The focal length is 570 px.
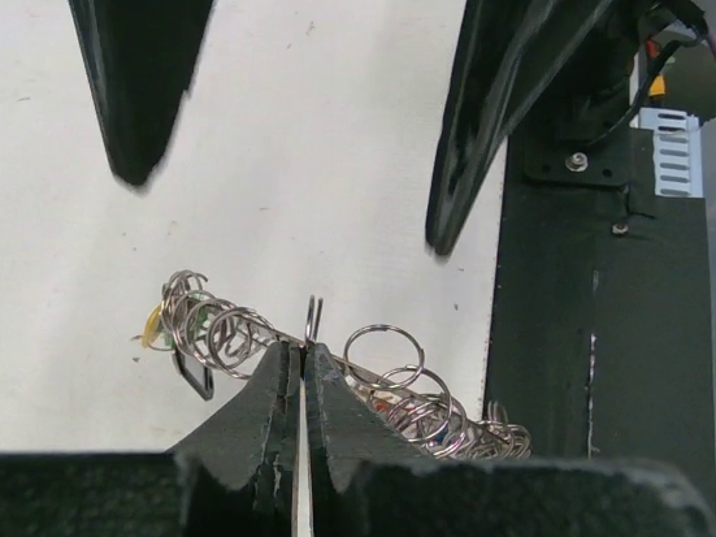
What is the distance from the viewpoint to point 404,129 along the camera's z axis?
0.425 meters

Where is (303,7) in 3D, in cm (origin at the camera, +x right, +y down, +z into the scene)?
(-4.7, -22.0, 47.9)

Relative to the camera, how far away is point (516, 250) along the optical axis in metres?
0.384

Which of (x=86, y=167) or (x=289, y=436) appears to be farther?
(x=86, y=167)

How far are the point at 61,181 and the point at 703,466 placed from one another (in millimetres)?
482

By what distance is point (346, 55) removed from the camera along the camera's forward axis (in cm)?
45.5

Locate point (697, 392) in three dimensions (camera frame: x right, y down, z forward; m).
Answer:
(0.198, 0.073, 0.343)

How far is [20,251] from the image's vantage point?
420mm

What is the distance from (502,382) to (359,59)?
271mm

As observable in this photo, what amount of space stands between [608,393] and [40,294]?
15.69 inches

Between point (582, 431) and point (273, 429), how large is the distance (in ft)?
0.986

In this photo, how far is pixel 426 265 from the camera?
0.384m

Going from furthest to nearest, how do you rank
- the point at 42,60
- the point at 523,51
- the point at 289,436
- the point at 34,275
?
the point at 42,60, the point at 34,275, the point at 523,51, the point at 289,436

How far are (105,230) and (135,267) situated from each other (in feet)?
0.136

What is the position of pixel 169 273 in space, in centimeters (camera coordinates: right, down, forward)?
(-13.9, 0.4, 40.4)

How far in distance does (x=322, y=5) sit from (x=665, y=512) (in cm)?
50.5

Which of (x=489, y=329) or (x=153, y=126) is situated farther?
(x=489, y=329)

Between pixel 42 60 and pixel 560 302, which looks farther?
pixel 42 60

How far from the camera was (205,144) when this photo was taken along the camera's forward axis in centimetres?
43.5

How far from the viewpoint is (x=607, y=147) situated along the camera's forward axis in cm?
40.2

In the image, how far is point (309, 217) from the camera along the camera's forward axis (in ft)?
1.328

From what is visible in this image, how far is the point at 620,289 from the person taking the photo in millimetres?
369

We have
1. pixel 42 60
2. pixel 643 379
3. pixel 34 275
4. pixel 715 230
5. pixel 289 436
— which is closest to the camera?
pixel 289 436
